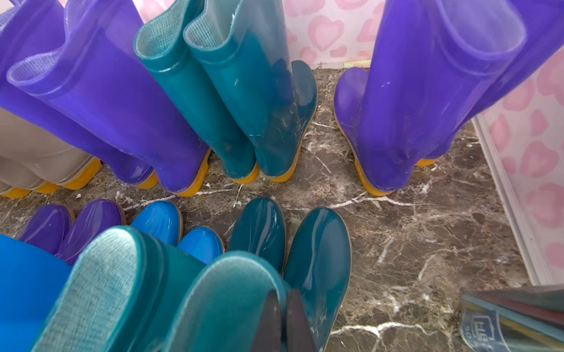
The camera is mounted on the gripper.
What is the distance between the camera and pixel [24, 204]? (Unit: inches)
That's 18.4 in.
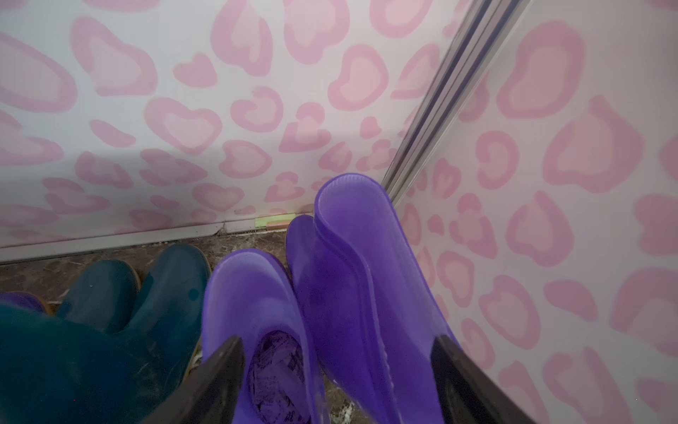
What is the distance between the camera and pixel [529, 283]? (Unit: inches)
That's 9.4 in.
